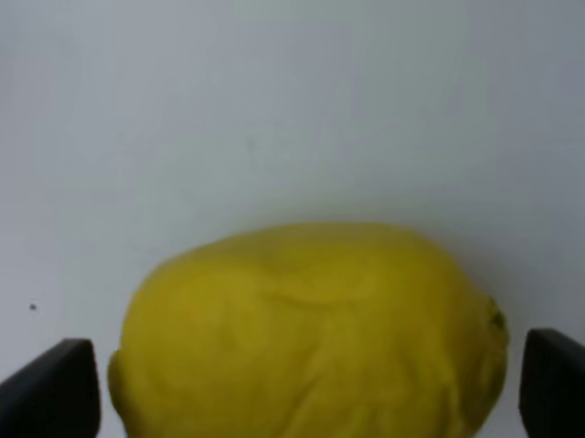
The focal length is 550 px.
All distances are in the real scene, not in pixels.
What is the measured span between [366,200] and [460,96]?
1.36 inches

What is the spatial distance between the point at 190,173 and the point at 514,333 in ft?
0.31

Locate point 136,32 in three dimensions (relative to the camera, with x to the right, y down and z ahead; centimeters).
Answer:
(-4.0, -4.9, 14.3)

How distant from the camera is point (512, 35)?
0.447 ft

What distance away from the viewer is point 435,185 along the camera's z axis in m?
0.14

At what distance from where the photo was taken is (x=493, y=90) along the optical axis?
0.14 metres

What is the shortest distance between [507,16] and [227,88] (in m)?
0.07

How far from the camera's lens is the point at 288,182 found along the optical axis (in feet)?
0.48

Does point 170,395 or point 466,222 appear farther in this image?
point 466,222

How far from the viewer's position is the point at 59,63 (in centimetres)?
14.5

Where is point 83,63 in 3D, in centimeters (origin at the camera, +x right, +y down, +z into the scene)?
(-5.4, -4.2, 14.5)

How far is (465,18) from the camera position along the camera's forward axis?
0.449 feet

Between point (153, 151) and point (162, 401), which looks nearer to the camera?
point (162, 401)

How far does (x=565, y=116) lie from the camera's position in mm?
137

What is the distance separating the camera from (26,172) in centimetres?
15.0

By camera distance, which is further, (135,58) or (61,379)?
(135,58)

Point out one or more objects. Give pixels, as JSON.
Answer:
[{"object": "lemon", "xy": [311, 329]}]

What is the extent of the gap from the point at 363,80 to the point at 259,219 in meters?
0.04
